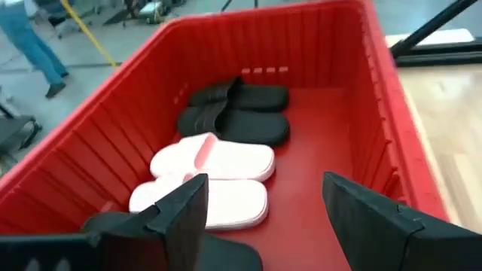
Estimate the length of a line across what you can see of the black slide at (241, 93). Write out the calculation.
True size ≈ 22.0 cm
Opposite edges: (201, 90), (287, 97)
Size in pixels = sqrt((287 - 201)^2 + (97 - 90)^2) = 86 px
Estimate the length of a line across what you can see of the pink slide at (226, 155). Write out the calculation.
True size ≈ 24.3 cm
Opposite edges: (156, 153), (274, 158)
Size in pixels = sqrt((274 - 156)^2 + (158 - 153)^2) = 118 px
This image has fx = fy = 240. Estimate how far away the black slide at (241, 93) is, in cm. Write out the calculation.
Distance from the camera = focal length * true size / size in pixels = 240 * 22.0 / 86 = 61.4 cm
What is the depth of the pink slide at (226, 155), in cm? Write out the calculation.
Distance from the camera = focal length * true size / size in pixels = 240 * 24.3 / 118 = 49.4 cm
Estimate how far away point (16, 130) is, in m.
2.135
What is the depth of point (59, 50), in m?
3.710
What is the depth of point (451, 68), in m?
0.569
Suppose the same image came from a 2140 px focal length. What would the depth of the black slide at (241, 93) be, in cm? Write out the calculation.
Distance from the camera = focal length * true size / size in pixels = 2140 * 22.0 / 86 = 547.4 cm
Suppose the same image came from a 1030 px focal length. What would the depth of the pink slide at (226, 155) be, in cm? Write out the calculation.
Distance from the camera = focal length * true size / size in pixels = 1030 * 24.3 / 118 = 212.1 cm
